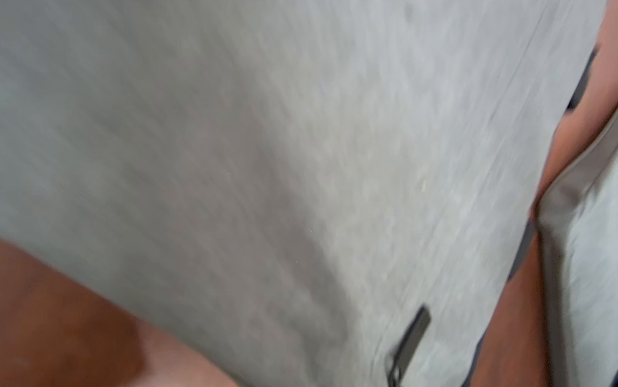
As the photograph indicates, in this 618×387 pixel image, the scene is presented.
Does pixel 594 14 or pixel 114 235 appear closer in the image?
pixel 114 235

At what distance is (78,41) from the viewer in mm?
73

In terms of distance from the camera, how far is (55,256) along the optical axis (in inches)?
3.05

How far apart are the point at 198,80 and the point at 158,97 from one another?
1.2 cm

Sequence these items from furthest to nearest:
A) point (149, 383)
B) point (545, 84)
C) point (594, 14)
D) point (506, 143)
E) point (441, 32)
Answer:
point (594, 14) → point (545, 84) → point (506, 143) → point (441, 32) → point (149, 383)

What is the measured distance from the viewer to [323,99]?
0.11 m

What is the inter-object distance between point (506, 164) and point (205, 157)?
0.17 meters

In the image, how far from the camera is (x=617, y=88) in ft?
1.30

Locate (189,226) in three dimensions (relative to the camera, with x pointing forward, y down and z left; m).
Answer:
(0.094, 0.009, 0.036)

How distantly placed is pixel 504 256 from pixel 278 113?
0.18 m

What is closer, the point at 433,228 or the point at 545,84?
the point at 433,228

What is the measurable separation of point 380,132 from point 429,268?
67 millimetres

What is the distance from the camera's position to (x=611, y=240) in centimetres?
28.7

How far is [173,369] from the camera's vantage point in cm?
10.3

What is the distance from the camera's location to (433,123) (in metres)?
0.14

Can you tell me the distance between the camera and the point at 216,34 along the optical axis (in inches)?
3.57

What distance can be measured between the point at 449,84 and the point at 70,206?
0.15 meters

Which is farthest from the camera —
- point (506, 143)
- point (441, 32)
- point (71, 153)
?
point (506, 143)

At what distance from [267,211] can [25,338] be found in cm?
7.5

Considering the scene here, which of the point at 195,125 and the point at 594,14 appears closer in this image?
the point at 195,125

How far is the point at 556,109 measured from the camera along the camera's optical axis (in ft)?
0.75

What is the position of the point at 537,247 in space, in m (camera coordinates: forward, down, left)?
(0.274, 0.042, -0.186)

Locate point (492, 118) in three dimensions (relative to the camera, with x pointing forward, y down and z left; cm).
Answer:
(17.3, -3.5, -9.2)
